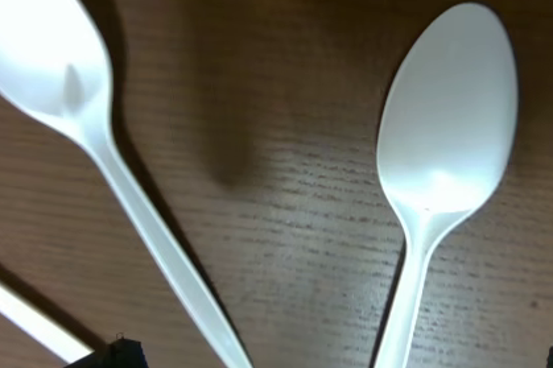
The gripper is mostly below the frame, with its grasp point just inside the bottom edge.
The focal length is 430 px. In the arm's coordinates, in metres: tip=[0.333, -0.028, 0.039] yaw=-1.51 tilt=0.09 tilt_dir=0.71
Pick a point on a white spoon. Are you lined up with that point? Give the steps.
White spoon: at (450, 106)
Where the gripper would land: (346, 257)
Offset right in the picture ≈ 0.028 m
Offset up in the picture ≈ 0.050 m
Picture right, in the arm's axes = (cos(yaw), sin(yaw)) = (cos(-1.51), sin(-1.51)) = (0.061, -0.998)
Picture up, in the arm's axes = (-sin(yaw), cos(yaw)) = (0.998, 0.061)
Move = offset right * picture right + offset up * picture up = 0.028 * (0.061, -0.998) + 0.050 * (0.998, 0.061) = (0.052, -0.025) m
Goal = tip + move = (0.333, -0.028) + (0.052, -0.025) = (0.385, -0.053) m
Distance to move = sqrt(0.052^2 + (-0.025)^2) = 0.058 m
Lined up (within 0.02 m)? 0.058 >= 0.02, so no
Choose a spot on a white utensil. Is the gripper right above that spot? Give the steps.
White utensil: at (13, 19)
Where the gripper would land: (346, 257)
Offset right in the picture ≈ -0.090 m
Offset up in the picture ≈ 0.072 m
Picture right, in the arm's axes = (cos(yaw), sin(yaw)) = (cos(-1.51), sin(-1.51)) = (0.061, -0.998)
Picture up, in the arm's axes = (-sin(yaw), cos(yaw)) = (0.998, 0.061)
Move = offset right * picture right + offset up * picture up = -0.090 * (0.061, -0.998) + 0.072 * (0.998, 0.061) = (0.066, 0.094) m
Goal = tip + move = (0.333, -0.028) + (0.066, 0.094) = (0.399, 0.066) m
Distance to move = sqrt(0.066^2 + 0.094^2) = 0.115 m
Lined up (within 0.02 m)? 0.115 >= 0.02, so no
